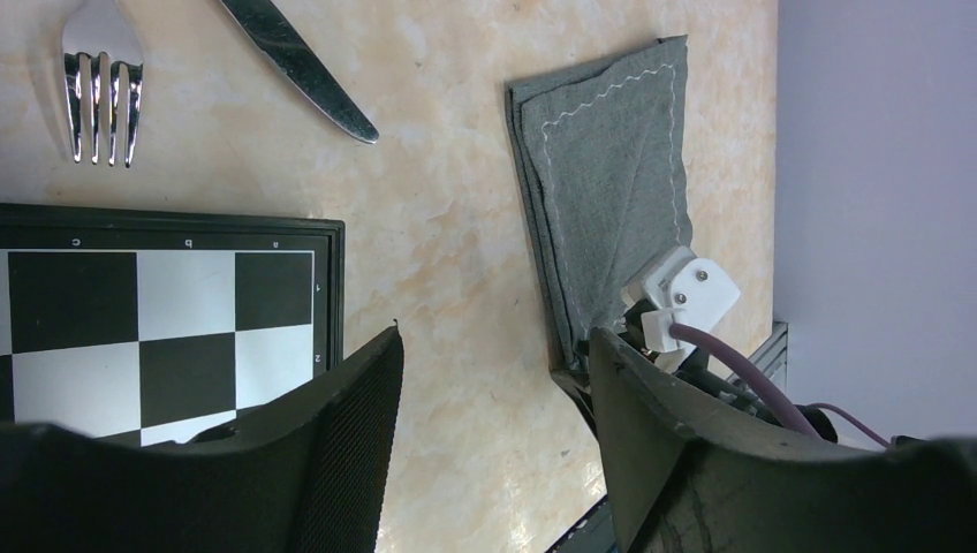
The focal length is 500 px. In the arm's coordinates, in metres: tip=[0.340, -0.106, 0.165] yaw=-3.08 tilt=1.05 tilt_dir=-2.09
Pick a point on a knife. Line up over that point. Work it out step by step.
Knife: at (289, 52)
Spot straight below the gripper: (315, 305)
Gap right in the image ≈ -0.008 m
Gap up in the image ≈ 0.122 m
Image right, in the arm's axes = (cos(yaw), sin(yaw)) = (cos(-3.08), sin(-3.08)) = (-0.998, -0.062)
Image up, in the arm's axes = (-sin(yaw), cos(yaw)) = (0.062, -0.998)
Move = gap right * image right + gap up * image up = -0.008 * (-0.998, -0.062) + 0.122 * (0.062, -0.998) = (0.016, -0.121) m
Goal = tip + move = (0.340, -0.106) + (0.016, -0.121) = (0.356, -0.227) m
Distance to move = sqrt(0.016^2 + (-0.121)^2) = 0.122 m
Lined up to begin with (within 0.02 m)? 0.122 >= 0.02, so no
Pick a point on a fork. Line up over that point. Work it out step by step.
Fork: at (96, 35)
Spot straight below the gripper: (315, 305)
Gap right in the image ≈ -0.080 m
Gap up in the image ≈ 0.109 m
Image right, in the arm's axes = (cos(yaw), sin(yaw)) = (cos(-3.08), sin(-3.08)) = (-0.998, -0.062)
Image up, in the arm's axes = (-sin(yaw), cos(yaw)) = (0.062, -0.998)
Move = gap right * image right + gap up * image up = -0.080 * (-0.998, -0.062) + 0.109 * (0.062, -0.998) = (0.087, -0.104) m
Goal = tip + move = (0.340, -0.106) + (0.087, -0.104) = (0.427, -0.210) m
Distance to move = sqrt(0.087^2 + (-0.104)^2) = 0.136 m
Lined up to begin with (within 0.02 m)? 0.136 >= 0.02, so no
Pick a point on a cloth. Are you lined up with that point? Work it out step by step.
Cloth: at (595, 114)
Spot straight below the gripper: (315, 305)
Gap right in the image ≈ 0.238 m
Gap up in the image ≈ 0.137 m
Image right, in the arm's axes = (cos(yaw), sin(yaw)) = (cos(-3.08), sin(-3.08)) = (-0.998, -0.062)
Image up, in the arm's axes = (-sin(yaw), cos(yaw)) = (0.062, -0.998)
Move = gap right * image right + gap up * image up = 0.238 * (-0.998, -0.062) + 0.137 * (0.062, -0.998) = (-0.229, -0.151) m
Goal = tip + move = (0.340, -0.106) + (-0.229, -0.151) = (0.111, -0.257) m
Distance to move = sqrt((-0.229)^2 + (-0.151)^2) = 0.274 m
Lined up (within 0.02 m)? 0.274 >= 0.02, so no
